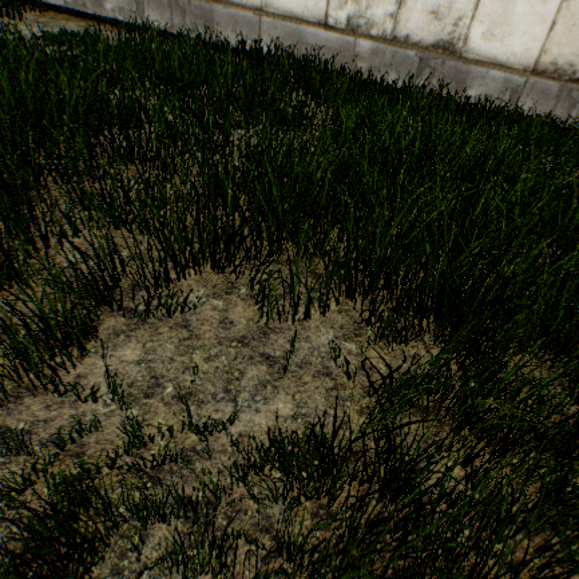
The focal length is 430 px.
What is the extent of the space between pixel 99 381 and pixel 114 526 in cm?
87

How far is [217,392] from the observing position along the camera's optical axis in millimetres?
2528

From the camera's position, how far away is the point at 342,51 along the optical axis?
25.9 feet

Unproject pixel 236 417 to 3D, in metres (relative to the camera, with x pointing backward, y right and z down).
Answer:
(-2.40, -0.29, 0.73)

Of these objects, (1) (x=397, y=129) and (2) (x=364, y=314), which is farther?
(1) (x=397, y=129)

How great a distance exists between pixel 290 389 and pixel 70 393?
1.22 meters

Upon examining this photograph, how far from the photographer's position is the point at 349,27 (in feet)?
25.2

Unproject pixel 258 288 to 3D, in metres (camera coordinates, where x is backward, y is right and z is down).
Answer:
(-3.07, -0.21, 0.00)

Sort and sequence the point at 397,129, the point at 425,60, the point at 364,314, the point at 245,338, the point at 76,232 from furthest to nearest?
the point at 425,60 → the point at 397,129 → the point at 76,232 → the point at 364,314 → the point at 245,338

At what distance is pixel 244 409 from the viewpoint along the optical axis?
245 cm

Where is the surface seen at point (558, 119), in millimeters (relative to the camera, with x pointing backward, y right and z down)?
(-7224, 4702, -2947)

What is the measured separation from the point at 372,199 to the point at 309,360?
56.9 inches

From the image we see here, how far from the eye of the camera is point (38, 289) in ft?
10.0

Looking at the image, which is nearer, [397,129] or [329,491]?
[329,491]

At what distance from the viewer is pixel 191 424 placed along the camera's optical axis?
228 centimetres

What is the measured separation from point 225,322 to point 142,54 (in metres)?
5.23

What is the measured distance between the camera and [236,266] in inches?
128

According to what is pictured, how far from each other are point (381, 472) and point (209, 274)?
193cm

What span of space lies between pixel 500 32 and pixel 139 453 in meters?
8.08

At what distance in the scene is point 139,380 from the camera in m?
2.55

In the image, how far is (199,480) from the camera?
1904 millimetres

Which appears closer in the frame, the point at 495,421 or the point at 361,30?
the point at 495,421

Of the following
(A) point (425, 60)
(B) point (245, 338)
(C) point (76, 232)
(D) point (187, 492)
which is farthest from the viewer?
(A) point (425, 60)
